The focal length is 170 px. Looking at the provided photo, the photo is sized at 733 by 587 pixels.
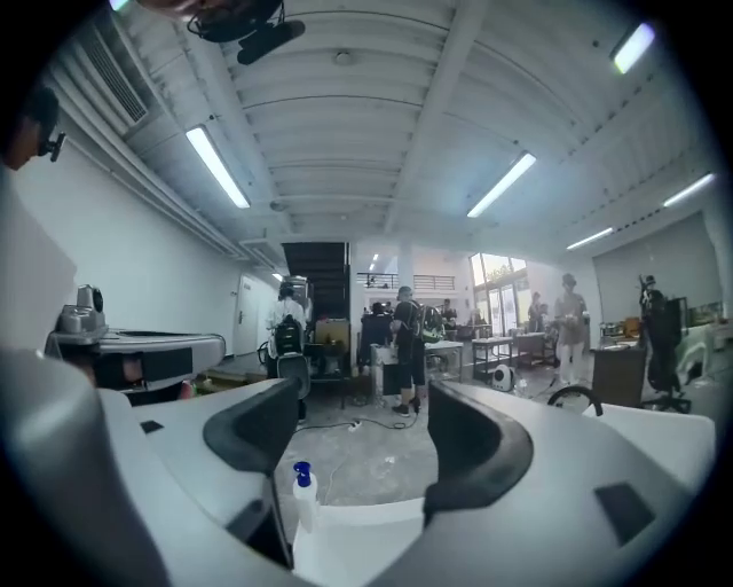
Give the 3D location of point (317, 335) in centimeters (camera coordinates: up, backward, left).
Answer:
(-60.1, -252.2, 71.5)

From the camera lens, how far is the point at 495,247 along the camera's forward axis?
3.165 m

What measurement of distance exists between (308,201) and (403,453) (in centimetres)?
306.9

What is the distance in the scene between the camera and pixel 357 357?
278.2 cm

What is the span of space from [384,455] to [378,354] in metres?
1.171

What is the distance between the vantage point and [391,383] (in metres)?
2.048

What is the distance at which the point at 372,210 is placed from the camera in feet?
8.173

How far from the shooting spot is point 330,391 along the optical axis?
248.7 centimetres

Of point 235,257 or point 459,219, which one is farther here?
point 235,257

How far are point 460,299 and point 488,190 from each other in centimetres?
404.6

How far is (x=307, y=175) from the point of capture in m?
1.783

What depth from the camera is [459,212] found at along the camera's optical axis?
2.407 m

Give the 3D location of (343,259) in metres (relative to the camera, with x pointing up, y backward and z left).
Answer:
(0.761, -3.597, 0.471)

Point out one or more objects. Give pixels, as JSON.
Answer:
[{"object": "bottle", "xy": [301, 495]}]

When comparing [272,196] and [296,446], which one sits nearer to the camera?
[296,446]

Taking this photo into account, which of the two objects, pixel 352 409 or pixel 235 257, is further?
pixel 235 257

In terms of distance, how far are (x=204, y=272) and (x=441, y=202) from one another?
4.026 metres

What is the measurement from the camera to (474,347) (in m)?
2.816
